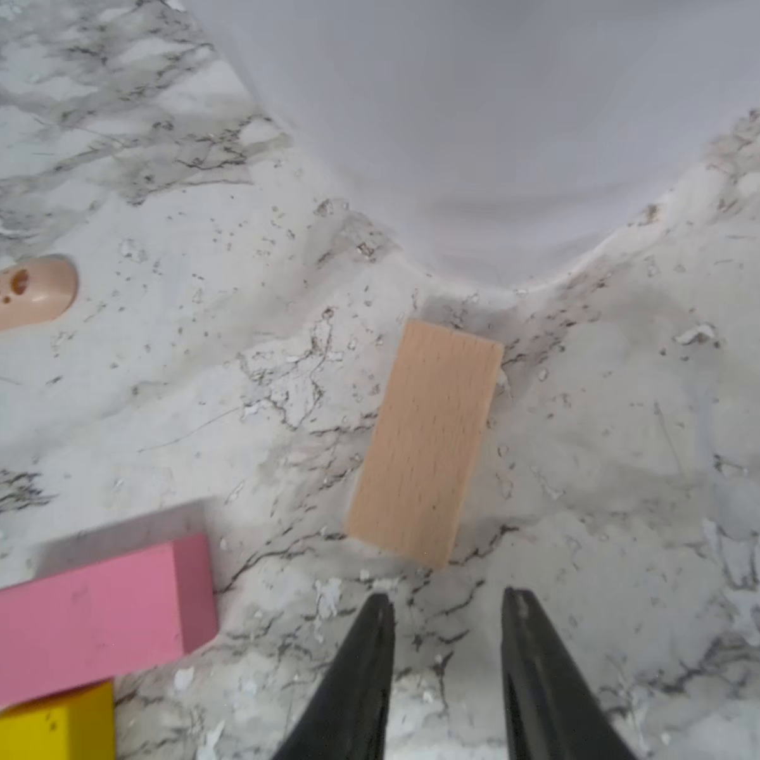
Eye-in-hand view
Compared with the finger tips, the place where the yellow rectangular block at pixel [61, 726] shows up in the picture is lower.
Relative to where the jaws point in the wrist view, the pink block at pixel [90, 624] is 2.0 cm down.
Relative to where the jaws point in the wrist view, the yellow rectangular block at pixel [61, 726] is 3.9 cm down.
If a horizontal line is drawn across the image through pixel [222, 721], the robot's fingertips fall above it.
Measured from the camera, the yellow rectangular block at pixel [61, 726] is 11.2 cm away.
